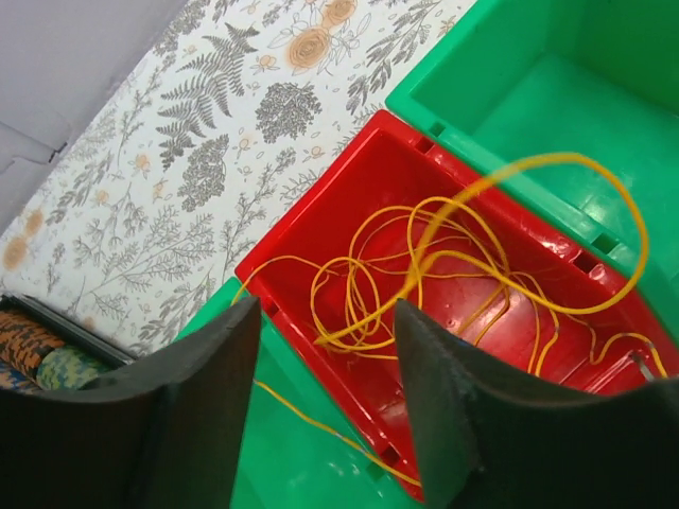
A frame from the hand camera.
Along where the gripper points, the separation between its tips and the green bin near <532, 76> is 0.18m.
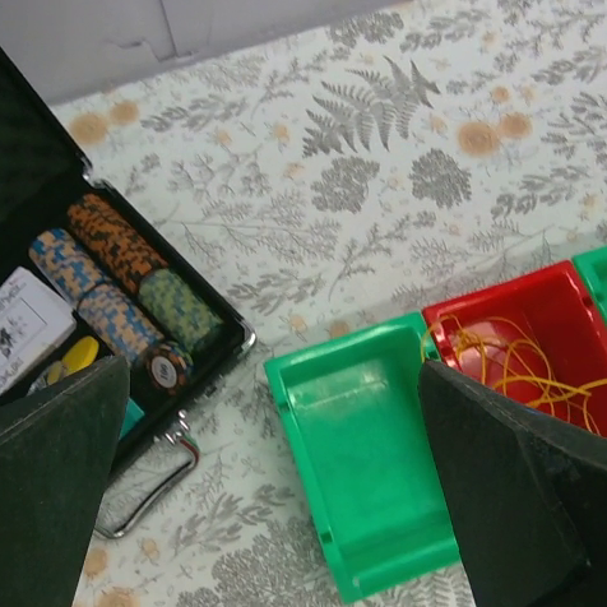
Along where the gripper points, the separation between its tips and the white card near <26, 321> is 0.18m.
